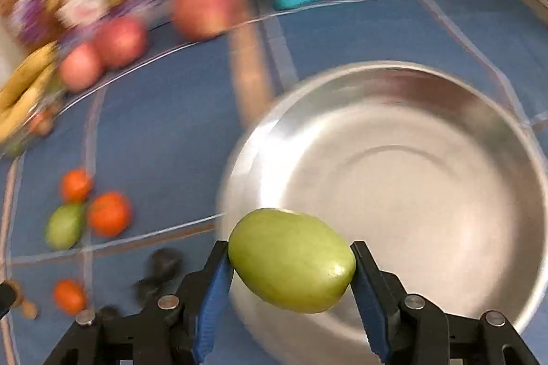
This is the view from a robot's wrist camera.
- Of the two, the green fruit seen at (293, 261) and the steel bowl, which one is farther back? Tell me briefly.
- The steel bowl sits farther back.
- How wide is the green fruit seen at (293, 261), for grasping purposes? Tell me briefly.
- I'd put it at 4.7 cm.
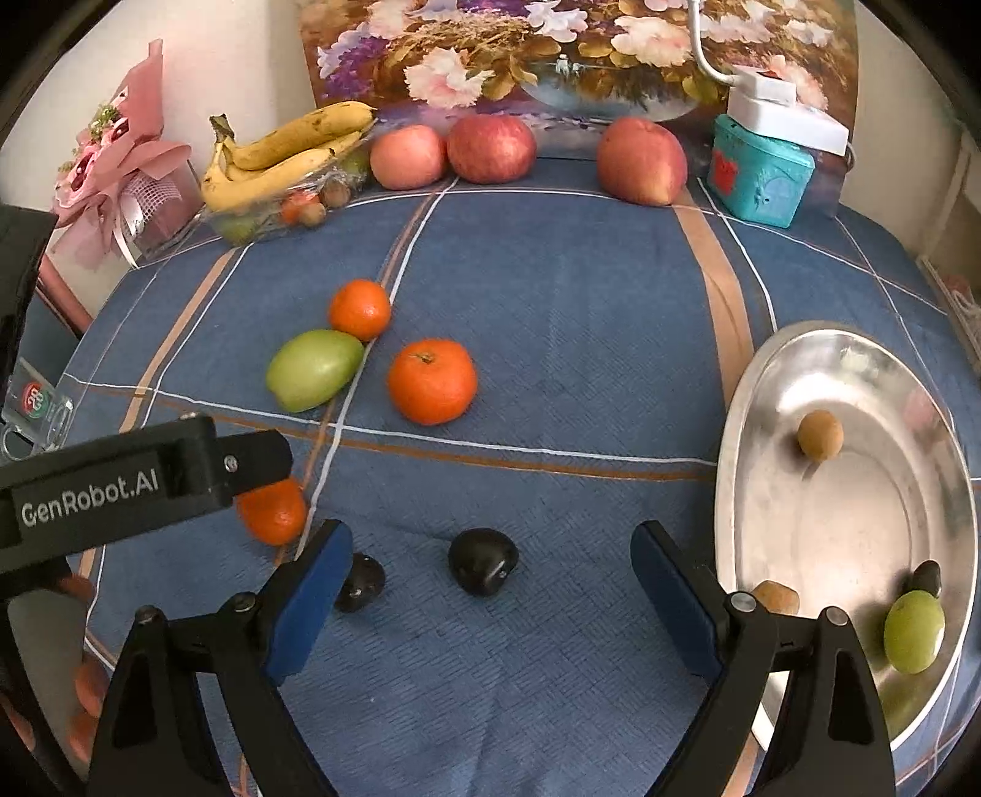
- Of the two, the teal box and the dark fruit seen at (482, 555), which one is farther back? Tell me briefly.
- The teal box sits farther back.
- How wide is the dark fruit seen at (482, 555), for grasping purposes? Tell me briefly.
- I'd put it at 2.3 cm.
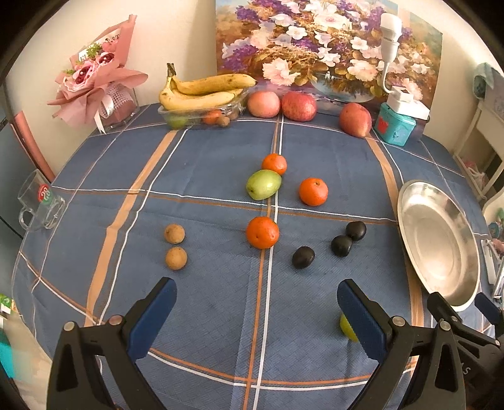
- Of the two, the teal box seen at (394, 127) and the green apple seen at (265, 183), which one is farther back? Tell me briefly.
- The teal box sits farther back.
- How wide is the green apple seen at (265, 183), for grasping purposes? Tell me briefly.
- I'd put it at 4.6 cm.
